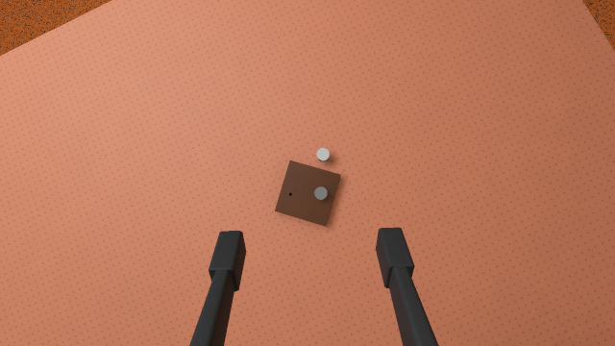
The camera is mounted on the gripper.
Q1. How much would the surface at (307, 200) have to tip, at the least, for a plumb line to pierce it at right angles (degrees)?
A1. 0

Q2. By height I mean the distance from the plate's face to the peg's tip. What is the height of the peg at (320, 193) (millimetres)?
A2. 8

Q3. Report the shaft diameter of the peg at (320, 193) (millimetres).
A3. 17

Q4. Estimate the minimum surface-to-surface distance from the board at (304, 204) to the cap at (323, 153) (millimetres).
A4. 11

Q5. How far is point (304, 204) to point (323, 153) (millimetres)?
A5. 73

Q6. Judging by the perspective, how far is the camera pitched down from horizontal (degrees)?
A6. 83

